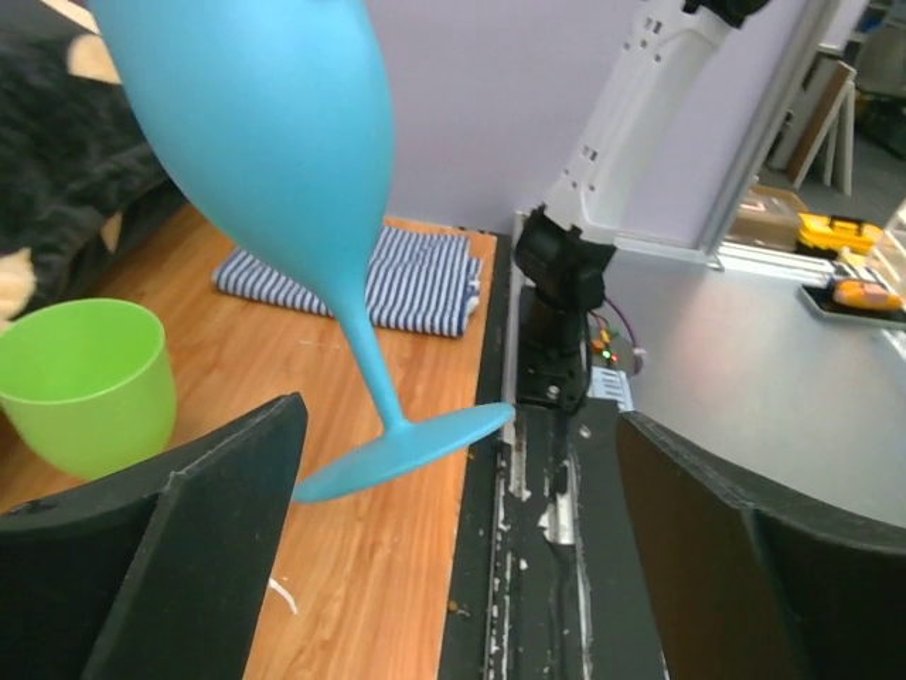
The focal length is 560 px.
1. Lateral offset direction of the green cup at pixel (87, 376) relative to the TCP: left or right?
Left
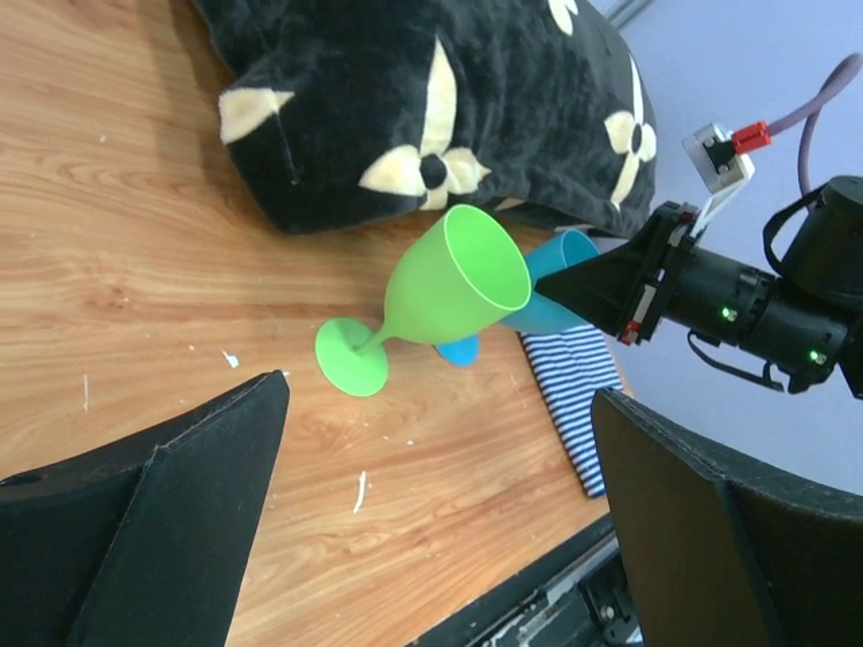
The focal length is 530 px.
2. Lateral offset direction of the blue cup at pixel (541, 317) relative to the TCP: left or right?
Right
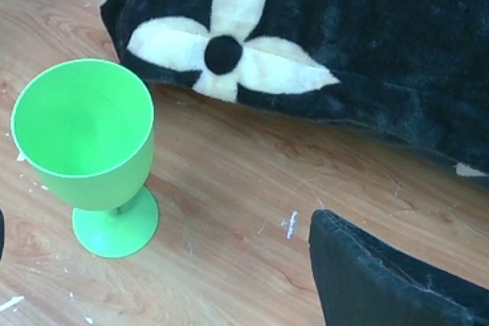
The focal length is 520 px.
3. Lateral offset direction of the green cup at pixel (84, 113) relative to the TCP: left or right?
Left
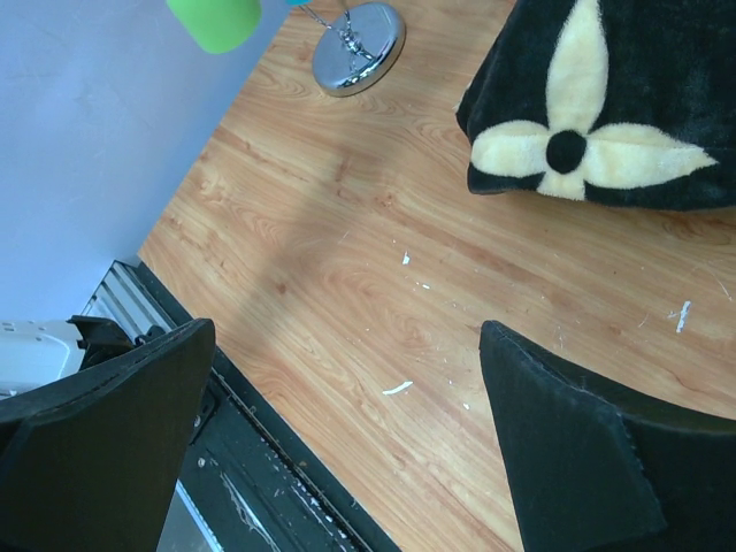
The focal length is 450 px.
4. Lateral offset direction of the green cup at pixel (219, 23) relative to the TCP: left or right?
Left
